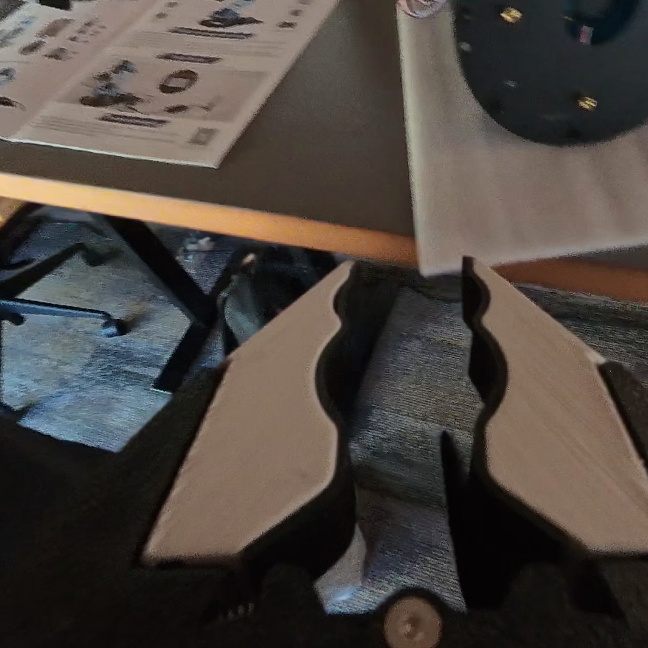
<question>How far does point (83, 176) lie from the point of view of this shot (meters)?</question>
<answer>About 0.420 meters.</answer>
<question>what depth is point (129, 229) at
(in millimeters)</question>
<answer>About 1378 millimeters.</answer>
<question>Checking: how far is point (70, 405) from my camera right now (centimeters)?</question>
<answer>About 173.9 centimeters.</answer>
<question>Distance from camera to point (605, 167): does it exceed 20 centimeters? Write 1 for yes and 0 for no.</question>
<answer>1</answer>
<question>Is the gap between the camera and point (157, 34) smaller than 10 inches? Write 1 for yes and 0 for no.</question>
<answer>0</answer>
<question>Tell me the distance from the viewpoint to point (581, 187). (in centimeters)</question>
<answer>About 26.9 centimeters.</answer>
